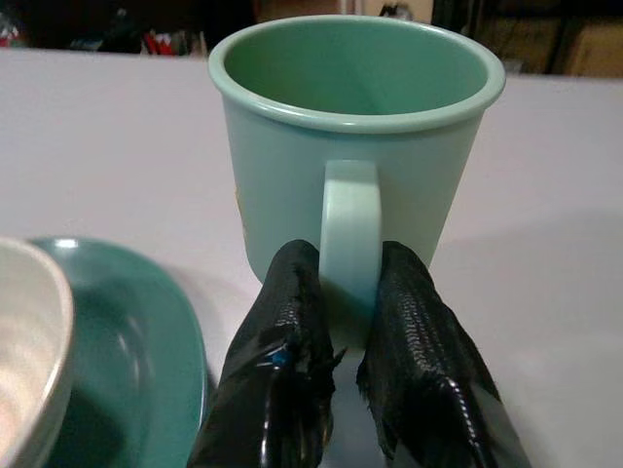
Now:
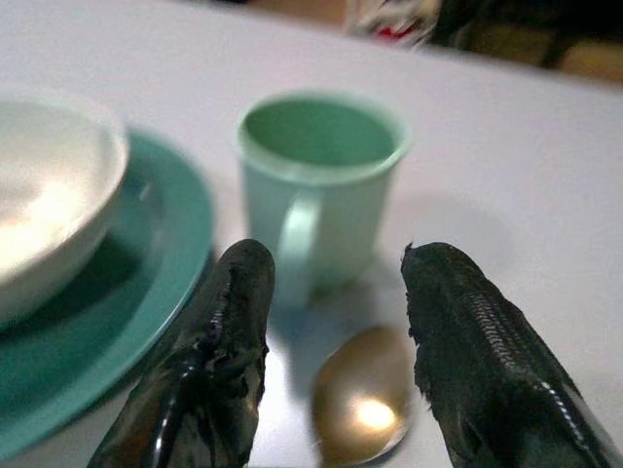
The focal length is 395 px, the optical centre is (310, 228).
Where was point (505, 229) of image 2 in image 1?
[593, 323]
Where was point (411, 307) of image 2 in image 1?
on the gripper
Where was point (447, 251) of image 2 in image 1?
on the gripper
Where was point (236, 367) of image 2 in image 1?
on the gripper
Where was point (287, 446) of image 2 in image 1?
out of view
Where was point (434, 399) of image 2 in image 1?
on the gripper
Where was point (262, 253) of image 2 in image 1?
on the gripper
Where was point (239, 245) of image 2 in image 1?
on the gripper
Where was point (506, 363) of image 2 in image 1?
on the gripper
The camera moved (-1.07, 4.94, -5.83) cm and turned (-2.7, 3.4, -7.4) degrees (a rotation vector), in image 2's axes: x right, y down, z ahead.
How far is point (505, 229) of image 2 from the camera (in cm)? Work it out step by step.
In image 1: (593, 323)
Lens distortion: small
Without the rotation = (593, 323) rotated by (2.7, -3.4, 7.4) degrees = (543, 333)
Disparity in y = 333 - 229 = 104 px
Pixels from centre = 333 - 228 = 105 px
Depth = (focal length * move down - pixels from centre * move ahead) / disparity = (395 * 4.94 - 105 * (-5.83)) / 104 = (1951.3 - (-612.15)) / 104 = 2563.45 / 104 = 24.6 cm
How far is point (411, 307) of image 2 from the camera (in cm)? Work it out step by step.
In image 1: it moves with the camera, so can't triangulate
Estimated depth ~ 8.8 cm
